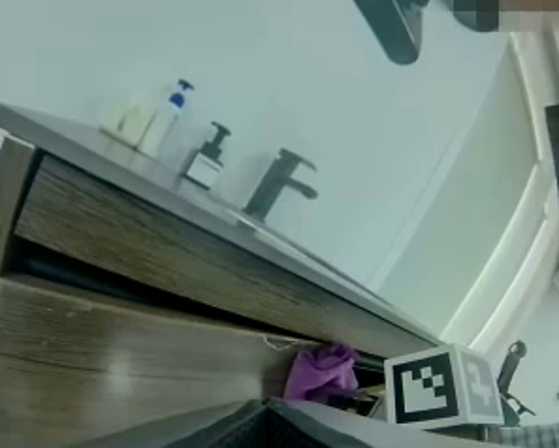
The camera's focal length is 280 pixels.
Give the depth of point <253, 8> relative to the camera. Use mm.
roughly 609 mm

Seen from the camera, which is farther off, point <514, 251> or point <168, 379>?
point <514, 251>

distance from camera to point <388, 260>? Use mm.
roughly 1128 mm

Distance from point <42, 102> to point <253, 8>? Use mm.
roughly 516 mm

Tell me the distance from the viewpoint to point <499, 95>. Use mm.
roughly 1297 mm

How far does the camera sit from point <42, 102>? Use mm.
roughly 453 mm

